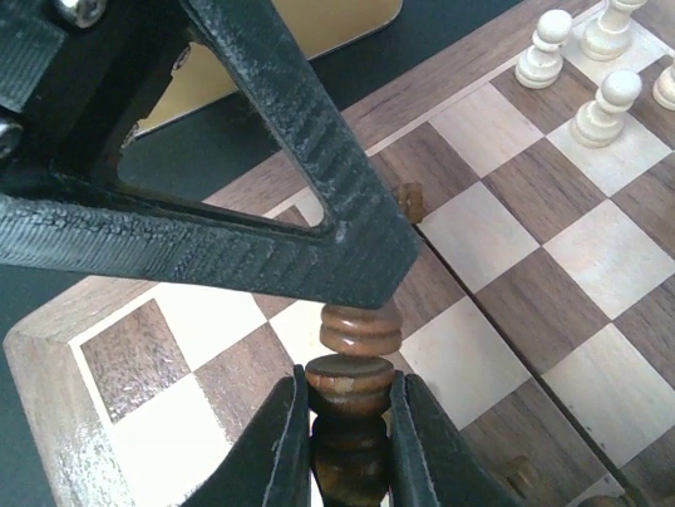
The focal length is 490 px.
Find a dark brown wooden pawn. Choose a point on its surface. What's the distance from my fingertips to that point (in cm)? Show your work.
Where the fingertips would meet: pixel (347, 403), depth ≈ 9.6 cm
Dark brown wooden pawn: pixel (356, 331), depth ≈ 8.6 cm
Ahead = object depth - fingertip depth = 8.6 - 9.6 = -1.0 cm
Right of the fingertips ≈ 0.1 cm
Down from the fingertips ≈ -1.6 cm
Distance = sqrt(ahead^2 + right^2 + down^2) = sqrt((-1.0)^2 + 0.1^2 + (-1.6)^2) = 1.9 cm
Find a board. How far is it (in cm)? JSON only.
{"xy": [571, 315], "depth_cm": 15.1}
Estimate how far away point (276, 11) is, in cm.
7.0
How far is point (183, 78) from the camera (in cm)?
21.0
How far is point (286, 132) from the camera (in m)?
0.07
